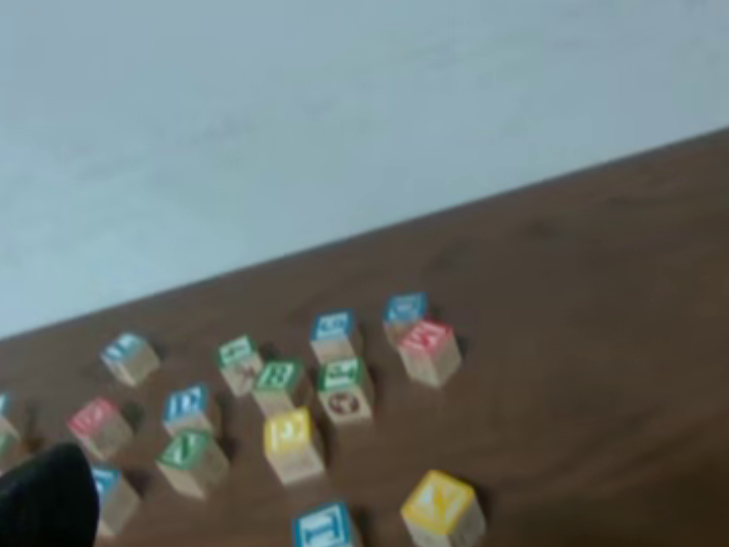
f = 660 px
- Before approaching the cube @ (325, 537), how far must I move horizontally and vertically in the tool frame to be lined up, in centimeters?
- left by 4.4 cm, down by 21.0 cm
